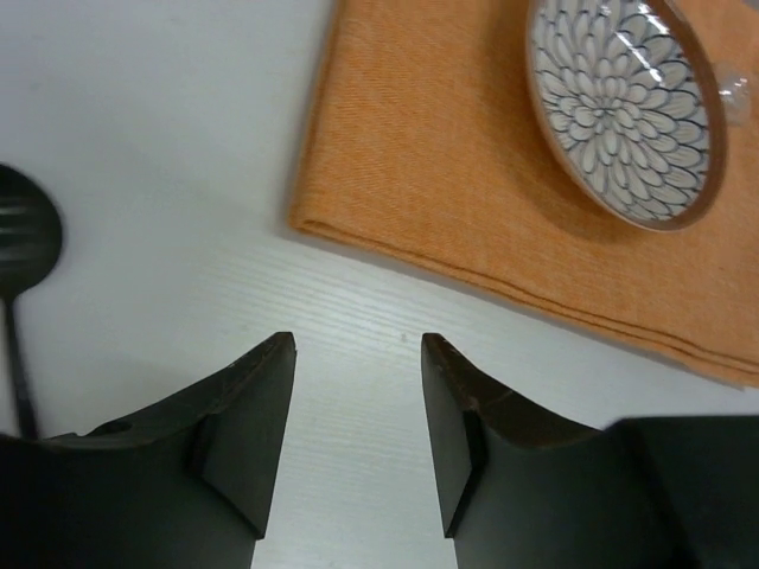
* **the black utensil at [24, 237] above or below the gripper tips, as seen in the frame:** above
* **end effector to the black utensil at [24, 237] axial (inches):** 2.0
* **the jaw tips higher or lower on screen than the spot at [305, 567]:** higher
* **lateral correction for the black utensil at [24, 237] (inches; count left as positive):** 5.4
